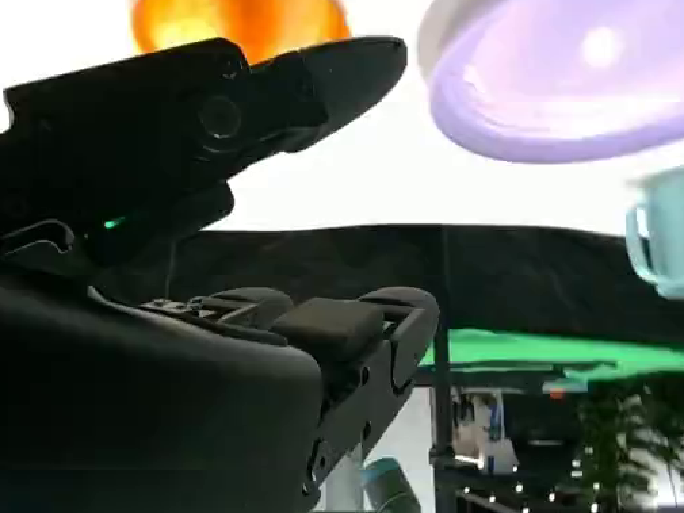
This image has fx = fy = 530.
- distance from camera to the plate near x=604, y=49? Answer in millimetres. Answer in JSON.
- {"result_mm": 286}
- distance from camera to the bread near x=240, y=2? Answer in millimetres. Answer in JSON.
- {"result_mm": 227}
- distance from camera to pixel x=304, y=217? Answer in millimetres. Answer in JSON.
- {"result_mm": 541}
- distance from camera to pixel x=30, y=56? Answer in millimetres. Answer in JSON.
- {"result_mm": 284}
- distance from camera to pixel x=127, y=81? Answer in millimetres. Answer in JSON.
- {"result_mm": 72}
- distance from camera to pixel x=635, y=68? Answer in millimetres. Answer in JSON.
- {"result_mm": 302}
